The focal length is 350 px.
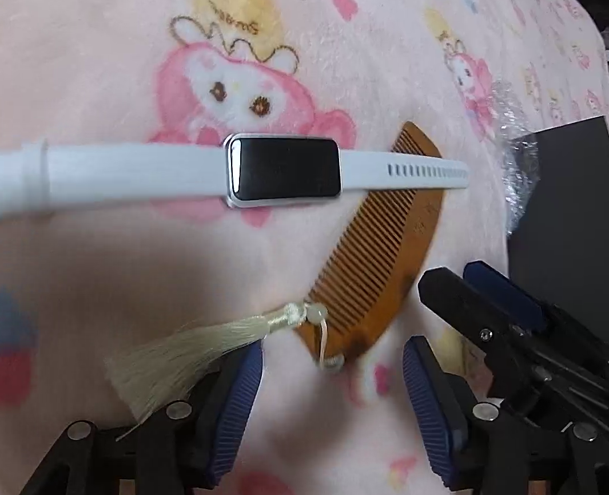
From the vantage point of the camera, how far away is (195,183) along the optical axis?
0.098 m

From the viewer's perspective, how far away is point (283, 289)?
116 millimetres

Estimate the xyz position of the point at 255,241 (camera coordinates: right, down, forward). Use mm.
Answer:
(-15, -2, 110)

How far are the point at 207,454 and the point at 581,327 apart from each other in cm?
20.2

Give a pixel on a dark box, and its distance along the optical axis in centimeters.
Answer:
(573,202), 21.8 centimeters

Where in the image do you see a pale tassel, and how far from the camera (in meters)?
(195, 356), 0.094 meters

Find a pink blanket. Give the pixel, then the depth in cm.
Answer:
[75,53], 7.1 cm

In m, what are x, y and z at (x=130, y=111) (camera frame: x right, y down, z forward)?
(-0.049, -0.038, 0.085)

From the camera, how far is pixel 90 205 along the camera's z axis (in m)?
0.079

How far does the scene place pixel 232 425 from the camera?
8.1 centimetres

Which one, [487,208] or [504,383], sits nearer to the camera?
[504,383]

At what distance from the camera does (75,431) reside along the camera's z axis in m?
0.064

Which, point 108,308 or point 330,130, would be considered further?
point 330,130

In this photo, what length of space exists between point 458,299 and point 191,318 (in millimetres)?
103

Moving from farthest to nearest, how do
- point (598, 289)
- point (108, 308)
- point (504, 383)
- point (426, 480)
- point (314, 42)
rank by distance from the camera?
1. point (598, 289)
2. point (426, 480)
3. point (314, 42)
4. point (504, 383)
5. point (108, 308)

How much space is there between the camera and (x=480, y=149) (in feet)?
0.711

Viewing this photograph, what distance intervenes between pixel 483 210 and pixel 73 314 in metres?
0.226

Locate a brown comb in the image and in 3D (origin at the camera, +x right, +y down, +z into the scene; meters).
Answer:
[384, 253], at (0.034, 0.003, 0.148)

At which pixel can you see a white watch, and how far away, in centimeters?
(195, 176), 9.8 centimeters

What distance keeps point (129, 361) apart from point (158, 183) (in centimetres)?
4.9

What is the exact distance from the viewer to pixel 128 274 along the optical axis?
8.4 cm

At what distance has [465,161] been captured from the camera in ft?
0.655
